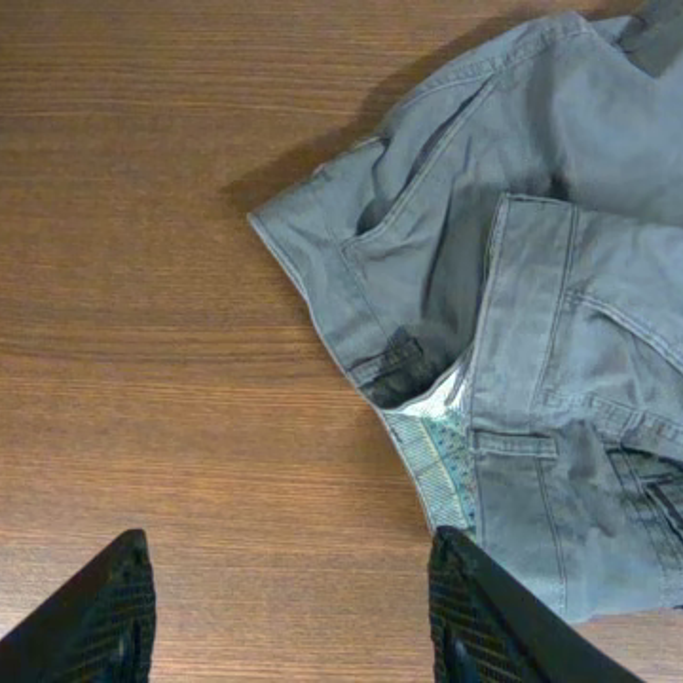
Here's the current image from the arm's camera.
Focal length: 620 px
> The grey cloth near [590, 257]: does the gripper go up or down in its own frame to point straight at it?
down
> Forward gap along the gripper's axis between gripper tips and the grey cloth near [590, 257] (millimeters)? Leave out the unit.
231
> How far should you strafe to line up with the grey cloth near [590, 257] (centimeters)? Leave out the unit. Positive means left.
-15.1
